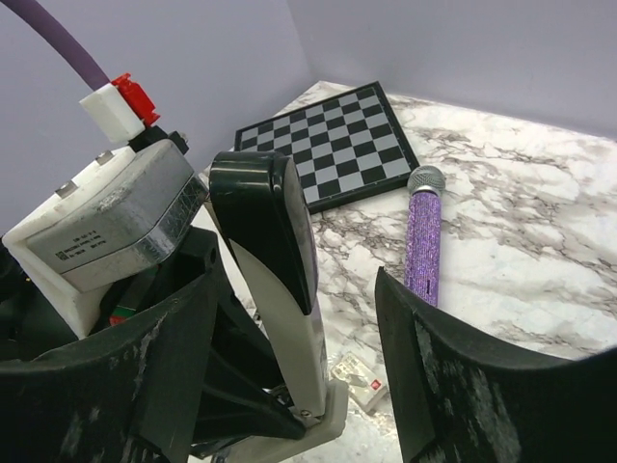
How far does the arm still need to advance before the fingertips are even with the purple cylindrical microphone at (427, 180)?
Approximately 29.4cm.
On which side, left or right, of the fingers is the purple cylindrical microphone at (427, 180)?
right
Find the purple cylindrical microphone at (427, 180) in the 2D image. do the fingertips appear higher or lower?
Lower.
